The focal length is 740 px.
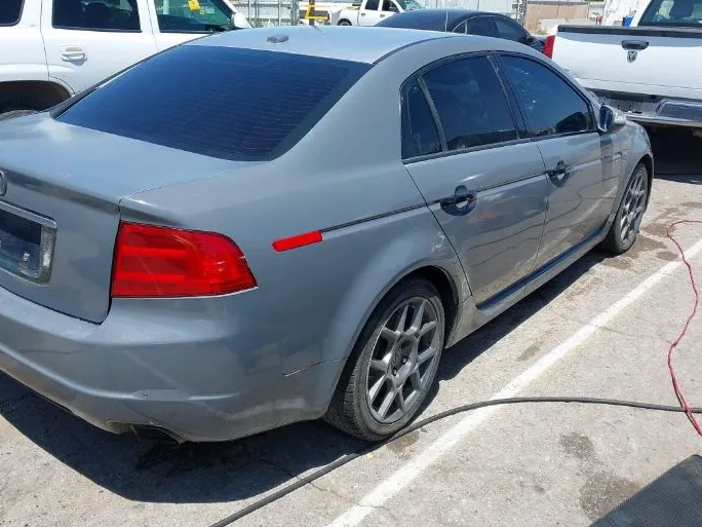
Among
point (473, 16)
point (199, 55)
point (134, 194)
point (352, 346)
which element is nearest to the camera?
point (134, 194)

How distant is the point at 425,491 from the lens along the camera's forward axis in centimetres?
291

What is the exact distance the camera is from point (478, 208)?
333cm

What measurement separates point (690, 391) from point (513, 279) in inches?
40.0

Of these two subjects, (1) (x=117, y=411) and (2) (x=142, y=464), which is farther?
(2) (x=142, y=464)

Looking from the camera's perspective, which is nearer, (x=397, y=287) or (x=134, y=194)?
(x=134, y=194)

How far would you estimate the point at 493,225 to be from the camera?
3472 mm

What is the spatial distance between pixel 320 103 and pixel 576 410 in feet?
6.18

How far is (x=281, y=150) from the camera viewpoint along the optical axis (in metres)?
2.66

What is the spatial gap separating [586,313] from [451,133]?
1.89m

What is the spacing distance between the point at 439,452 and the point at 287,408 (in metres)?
0.84

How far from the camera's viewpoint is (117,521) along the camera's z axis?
8.72 ft

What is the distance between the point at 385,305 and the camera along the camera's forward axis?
2918 millimetres

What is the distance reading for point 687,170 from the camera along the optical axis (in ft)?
28.5

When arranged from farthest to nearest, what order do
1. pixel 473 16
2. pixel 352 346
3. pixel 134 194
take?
pixel 473 16 → pixel 352 346 → pixel 134 194

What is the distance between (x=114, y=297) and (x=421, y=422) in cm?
157

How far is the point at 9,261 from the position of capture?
2.64 meters

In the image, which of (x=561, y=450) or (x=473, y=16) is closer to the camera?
(x=561, y=450)

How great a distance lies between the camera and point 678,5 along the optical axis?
31.7 feet

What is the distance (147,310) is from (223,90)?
1181 mm

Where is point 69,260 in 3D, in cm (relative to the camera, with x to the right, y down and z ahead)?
(-93, -1, 243)

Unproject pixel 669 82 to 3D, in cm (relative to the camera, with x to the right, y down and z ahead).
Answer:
(319, -181, 749)

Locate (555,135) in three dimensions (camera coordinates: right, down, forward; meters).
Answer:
(1.13, -0.71, 4.12)
